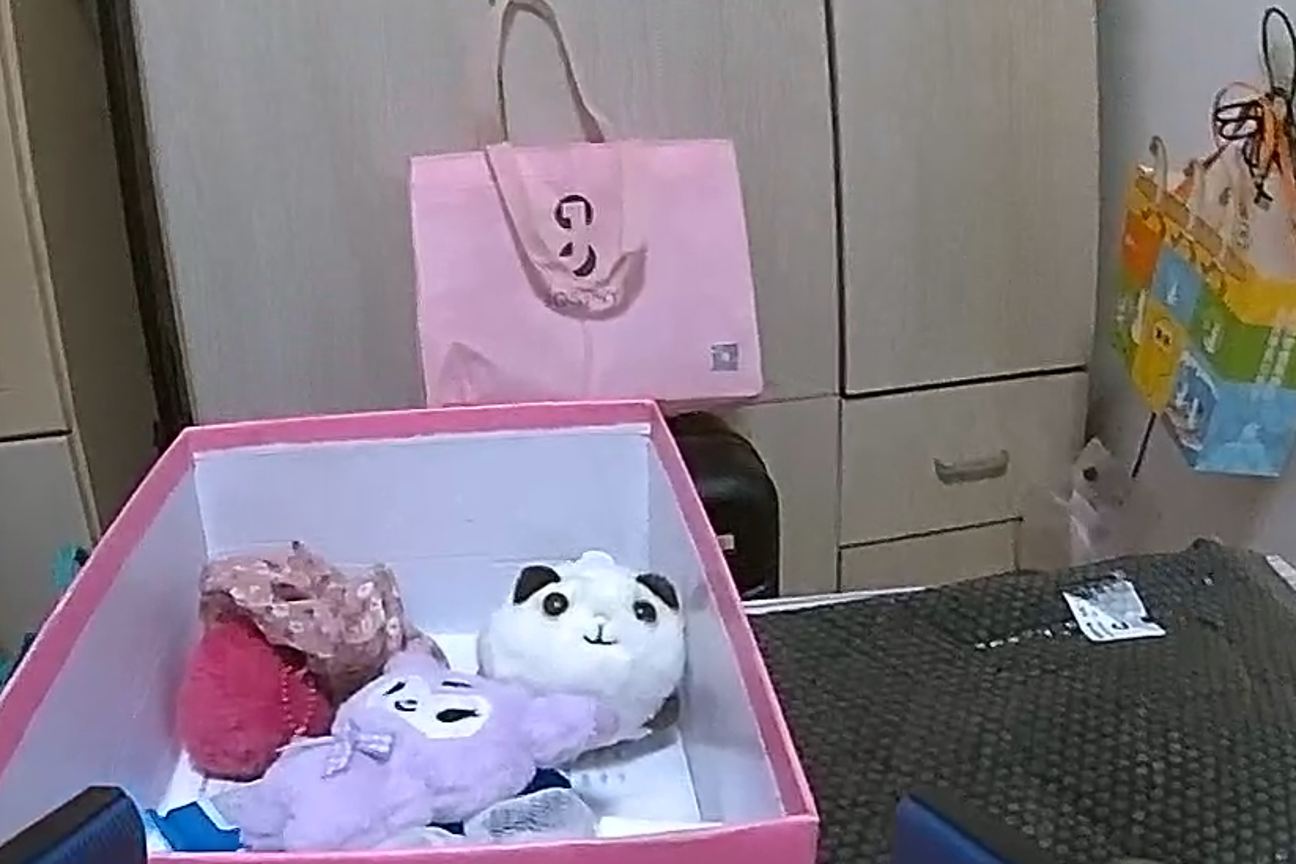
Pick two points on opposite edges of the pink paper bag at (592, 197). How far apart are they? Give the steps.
Physical size ≈ 31.3 cm
Edge pixels: (412, 209), (739, 188)
Size in pixels = √((739 - 412)² + (209 - 188)²) = 328 px
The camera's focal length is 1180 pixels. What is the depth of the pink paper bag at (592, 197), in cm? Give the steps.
Distance = focal length · physical size / size in pixels = 1180 · 31.3 / 328 = 112.6 cm
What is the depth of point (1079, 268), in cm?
126.7
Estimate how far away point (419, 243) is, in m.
1.08
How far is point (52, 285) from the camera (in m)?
1.24
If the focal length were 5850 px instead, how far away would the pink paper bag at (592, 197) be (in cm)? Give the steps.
Distance = focal length · physical size / size in pixels = 5850 · 31.3 / 328 = 558.2 cm
